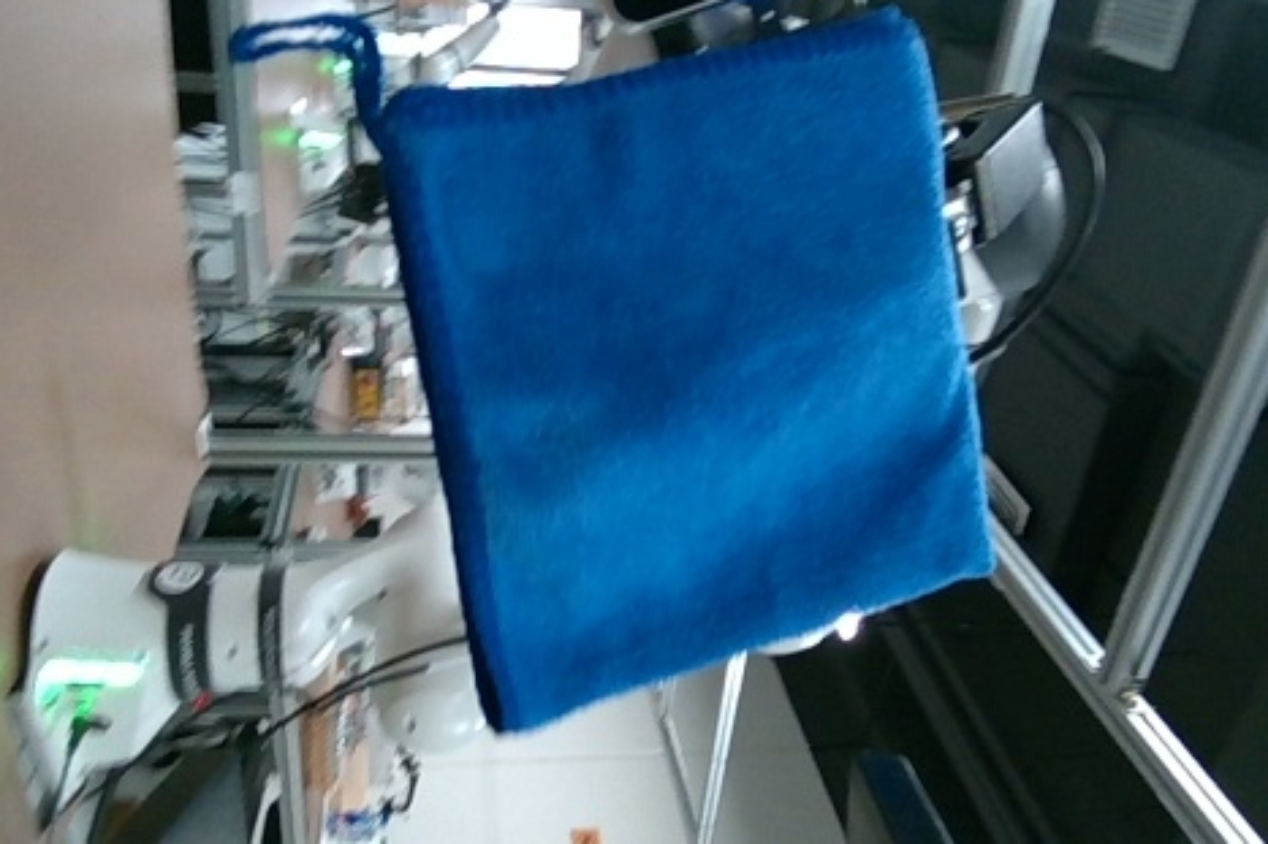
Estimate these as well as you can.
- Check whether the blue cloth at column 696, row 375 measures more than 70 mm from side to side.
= yes
